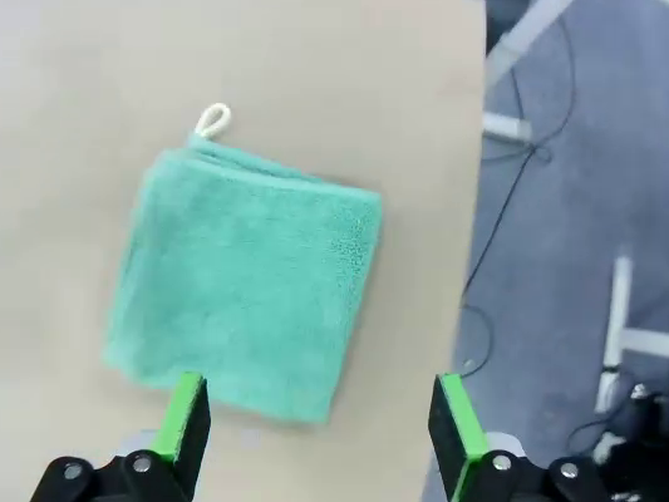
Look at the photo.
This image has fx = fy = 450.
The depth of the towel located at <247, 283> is 315 millimetres.
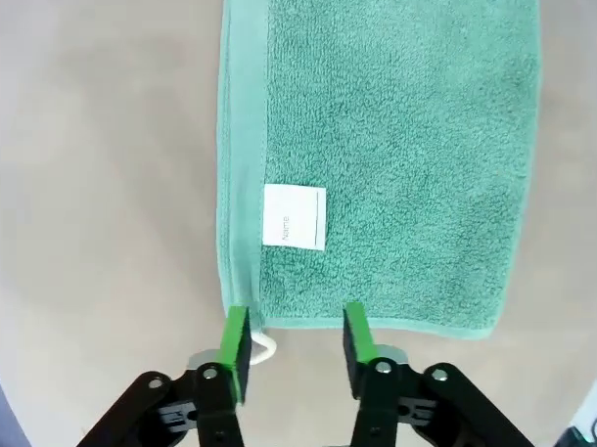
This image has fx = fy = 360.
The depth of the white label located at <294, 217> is 182 millimetres.
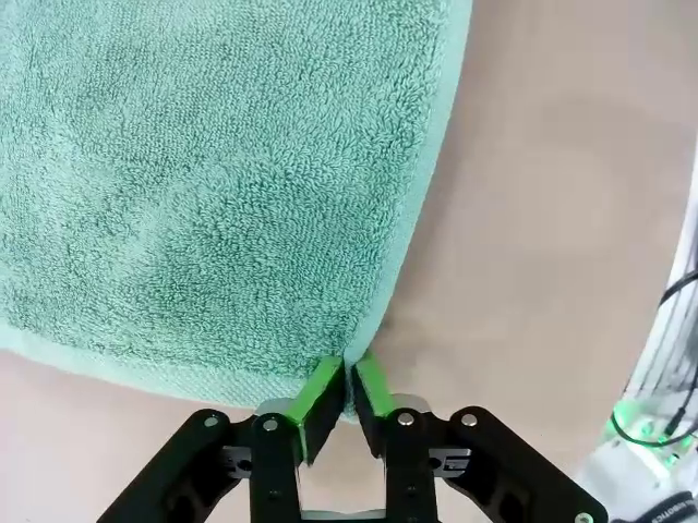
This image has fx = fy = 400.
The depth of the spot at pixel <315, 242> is 134 millimetres.
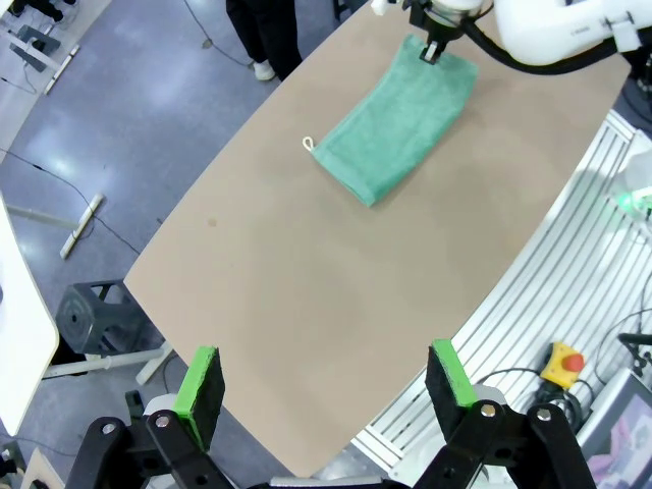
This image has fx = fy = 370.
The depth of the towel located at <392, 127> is 681 millimetres.
